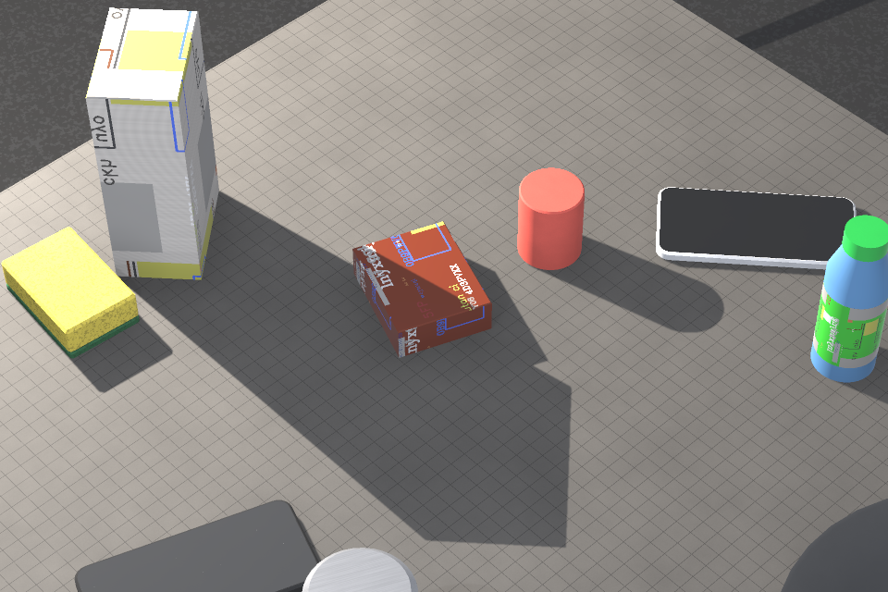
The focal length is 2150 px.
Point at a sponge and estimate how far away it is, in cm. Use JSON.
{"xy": [70, 292], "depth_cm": 149.4}
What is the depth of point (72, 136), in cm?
278.9
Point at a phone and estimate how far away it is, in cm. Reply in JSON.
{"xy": [214, 558], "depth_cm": 136.5}
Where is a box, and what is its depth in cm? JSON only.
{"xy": [422, 289], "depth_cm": 149.6}
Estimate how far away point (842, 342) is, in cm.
144.4
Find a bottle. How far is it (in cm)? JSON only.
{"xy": [853, 302], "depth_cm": 141.4}
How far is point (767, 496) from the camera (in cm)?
140.6
